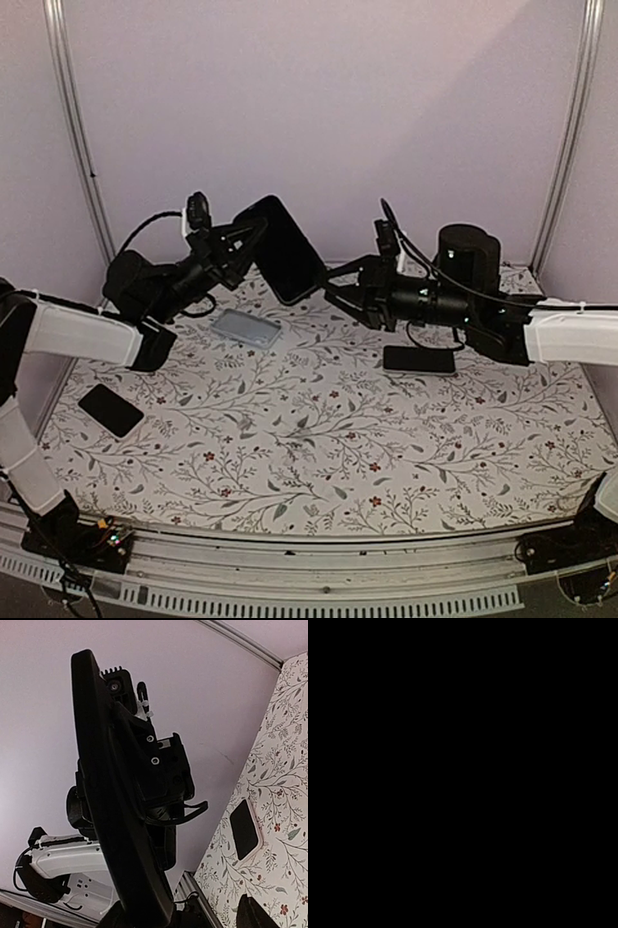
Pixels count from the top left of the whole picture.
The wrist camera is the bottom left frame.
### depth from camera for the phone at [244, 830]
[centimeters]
52.2

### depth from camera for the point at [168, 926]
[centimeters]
47.7

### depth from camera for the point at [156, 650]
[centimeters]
65.3

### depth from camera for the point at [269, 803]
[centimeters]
49.5

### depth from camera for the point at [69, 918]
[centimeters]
69.5

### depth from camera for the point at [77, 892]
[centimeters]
42.7

